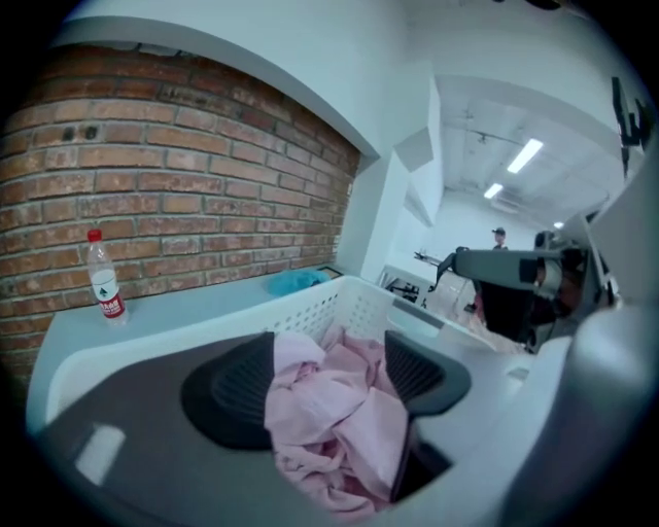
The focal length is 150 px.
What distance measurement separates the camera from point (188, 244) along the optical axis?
360 millimetres

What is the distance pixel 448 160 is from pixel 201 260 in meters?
4.619

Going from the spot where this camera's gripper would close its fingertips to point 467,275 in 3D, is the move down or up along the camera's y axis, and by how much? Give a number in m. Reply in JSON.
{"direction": "up", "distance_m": 0.037}

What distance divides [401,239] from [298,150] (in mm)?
2003

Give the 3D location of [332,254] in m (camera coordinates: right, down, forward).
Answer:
(0.004, -0.016, 0.946)

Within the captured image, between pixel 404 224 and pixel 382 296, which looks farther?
pixel 404 224

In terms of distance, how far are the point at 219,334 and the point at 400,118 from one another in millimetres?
1052

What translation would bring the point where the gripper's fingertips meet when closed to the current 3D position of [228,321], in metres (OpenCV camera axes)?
(-0.096, 0.001, 0.002)

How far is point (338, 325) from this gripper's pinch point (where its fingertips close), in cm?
16.4

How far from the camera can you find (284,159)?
49.7 centimetres

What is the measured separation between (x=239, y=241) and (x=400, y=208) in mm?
1024

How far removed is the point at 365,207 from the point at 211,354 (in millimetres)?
883

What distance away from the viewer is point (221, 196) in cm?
39.1

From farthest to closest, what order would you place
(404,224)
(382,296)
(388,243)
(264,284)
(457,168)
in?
1. (457,168)
2. (404,224)
3. (388,243)
4. (264,284)
5. (382,296)

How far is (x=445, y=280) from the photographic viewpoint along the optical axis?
3.966 meters

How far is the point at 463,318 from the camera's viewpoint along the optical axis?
6.726 feet

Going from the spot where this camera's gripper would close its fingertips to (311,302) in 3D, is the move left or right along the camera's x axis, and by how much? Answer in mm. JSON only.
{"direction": "left", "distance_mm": 34}

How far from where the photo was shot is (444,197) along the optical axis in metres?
4.129

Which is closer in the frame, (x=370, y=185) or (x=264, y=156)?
(x=264, y=156)

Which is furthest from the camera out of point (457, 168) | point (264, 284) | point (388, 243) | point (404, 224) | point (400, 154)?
point (457, 168)

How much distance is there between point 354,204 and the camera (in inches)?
34.26

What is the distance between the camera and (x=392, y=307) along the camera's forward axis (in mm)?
217

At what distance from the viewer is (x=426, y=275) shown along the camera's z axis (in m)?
1.176

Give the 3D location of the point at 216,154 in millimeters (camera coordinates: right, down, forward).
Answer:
(-323, -289, 331)

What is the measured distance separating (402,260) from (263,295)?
4.411 ft

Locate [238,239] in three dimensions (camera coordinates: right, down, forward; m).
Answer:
(-0.318, -0.061, 0.482)
